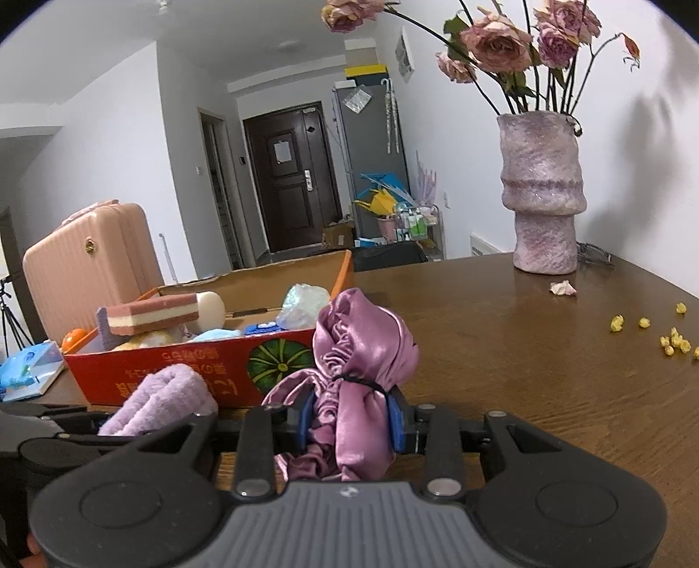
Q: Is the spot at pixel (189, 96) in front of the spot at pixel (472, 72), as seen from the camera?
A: No.
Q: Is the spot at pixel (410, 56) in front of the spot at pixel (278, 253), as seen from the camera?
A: Yes.
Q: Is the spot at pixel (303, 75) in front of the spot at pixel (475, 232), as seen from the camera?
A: No.
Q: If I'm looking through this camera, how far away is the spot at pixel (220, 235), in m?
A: About 3.23 m.
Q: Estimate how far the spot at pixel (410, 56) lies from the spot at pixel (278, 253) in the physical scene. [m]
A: About 3.53 m.
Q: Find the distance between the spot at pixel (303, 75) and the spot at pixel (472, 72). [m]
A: About 4.41 m.
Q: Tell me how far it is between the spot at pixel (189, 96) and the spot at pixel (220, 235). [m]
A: About 1.60 m.
